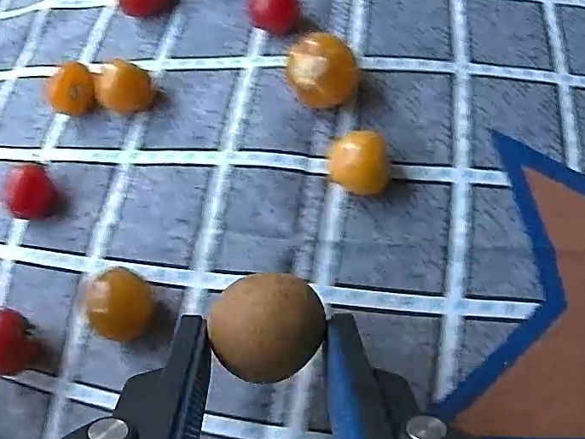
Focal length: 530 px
Query: If a grayscale depth render shows close things white and distant things black, which would be whiter, the brown fruit located at (269, 319) or the orange fruit located at (321, 69)?
Result: the brown fruit
Query: If the camera were focused on the orange fruit located at (321, 69), would switching to the brown fruit located at (269, 319) mean focusing farther away?
Result: no
Query: If fog creeps into the image from the top edge, which of the orange fruit located at (321, 69) or the brown fruit located at (269, 319) is swallowed first?
Result: the orange fruit
